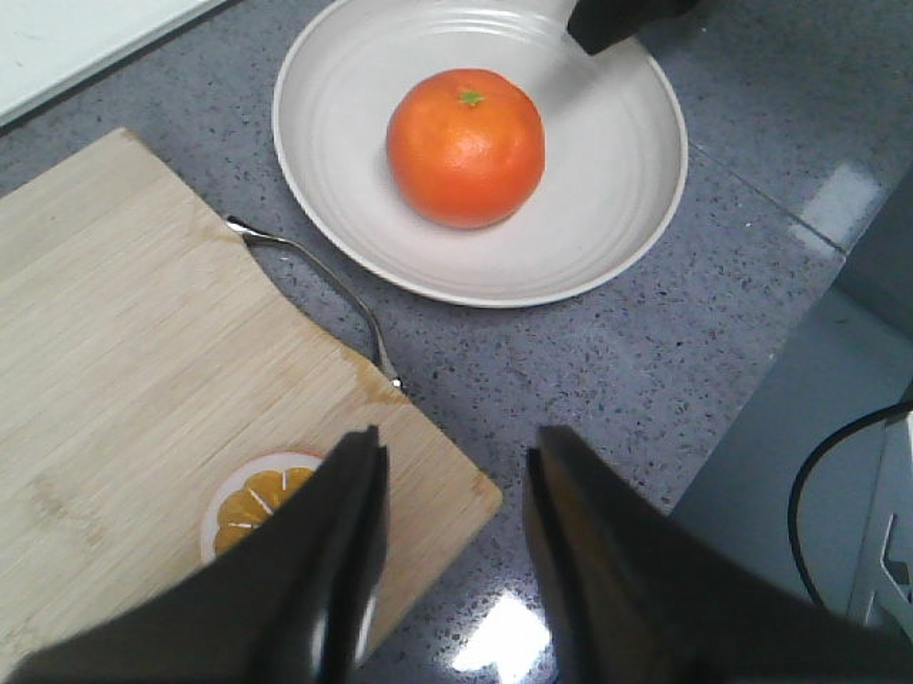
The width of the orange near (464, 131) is 7.0 cm.
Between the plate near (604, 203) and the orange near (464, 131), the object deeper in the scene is the plate.
